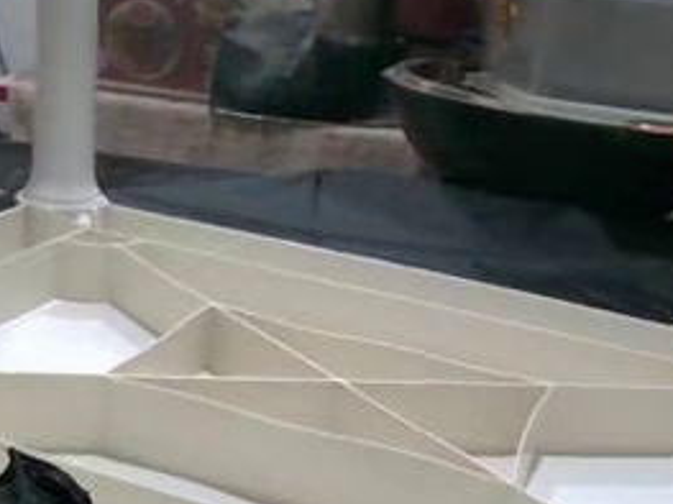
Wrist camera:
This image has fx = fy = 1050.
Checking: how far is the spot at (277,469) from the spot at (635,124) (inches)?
22.3 in.
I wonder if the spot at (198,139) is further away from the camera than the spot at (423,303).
Yes.
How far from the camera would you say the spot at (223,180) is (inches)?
34.7 in.
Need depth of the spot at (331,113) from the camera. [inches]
48.5 in.
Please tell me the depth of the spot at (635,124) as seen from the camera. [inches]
33.3 in.
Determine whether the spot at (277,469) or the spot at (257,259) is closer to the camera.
The spot at (277,469).
